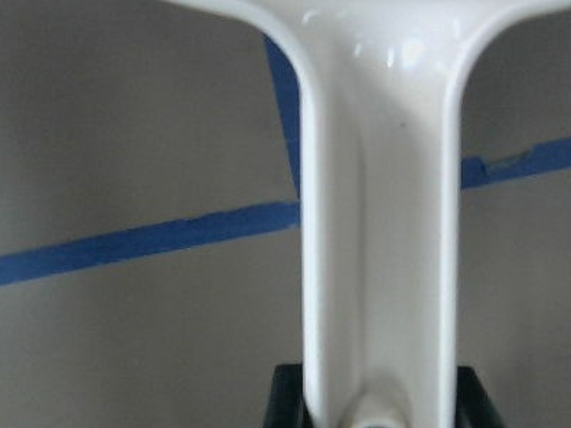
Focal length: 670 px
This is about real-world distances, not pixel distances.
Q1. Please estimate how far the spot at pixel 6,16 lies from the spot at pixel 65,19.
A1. 1.6 cm

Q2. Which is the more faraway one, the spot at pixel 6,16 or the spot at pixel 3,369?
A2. the spot at pixel 3,369

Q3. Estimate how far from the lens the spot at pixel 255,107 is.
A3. 20.0 cm

